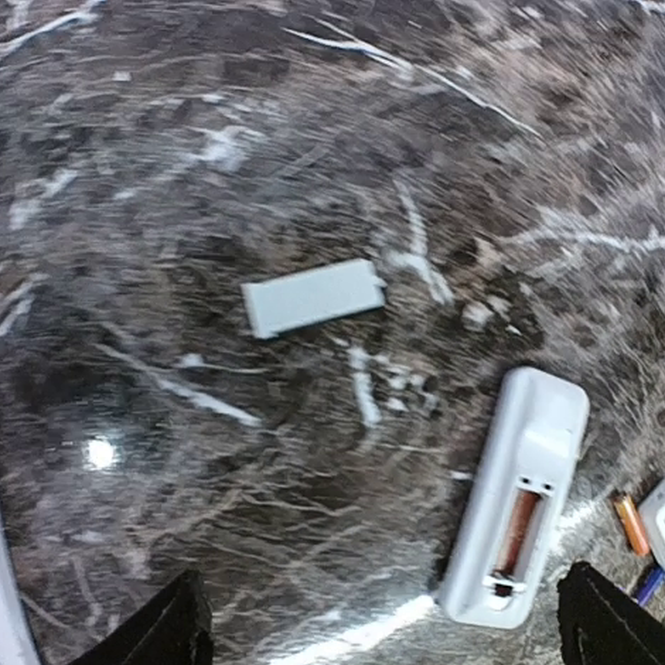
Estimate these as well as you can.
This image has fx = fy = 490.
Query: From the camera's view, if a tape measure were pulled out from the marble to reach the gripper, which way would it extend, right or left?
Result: Left
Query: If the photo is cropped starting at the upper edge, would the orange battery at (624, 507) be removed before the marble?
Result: No
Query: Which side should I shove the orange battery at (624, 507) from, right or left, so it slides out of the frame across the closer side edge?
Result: Left
